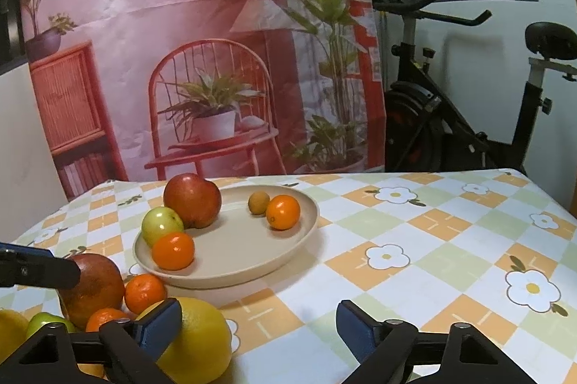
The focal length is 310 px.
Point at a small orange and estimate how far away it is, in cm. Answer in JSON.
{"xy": [282, 213], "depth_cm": 31.9}
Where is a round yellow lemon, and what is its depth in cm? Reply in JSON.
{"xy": [196, 357], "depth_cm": 16.0}
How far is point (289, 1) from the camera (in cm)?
86.3
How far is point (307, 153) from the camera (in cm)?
113.8
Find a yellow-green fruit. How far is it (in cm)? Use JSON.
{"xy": [2, 331], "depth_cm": 17.3}
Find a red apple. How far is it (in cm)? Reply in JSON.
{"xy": [191, 196], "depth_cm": 34.2}
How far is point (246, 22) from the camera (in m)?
0.850
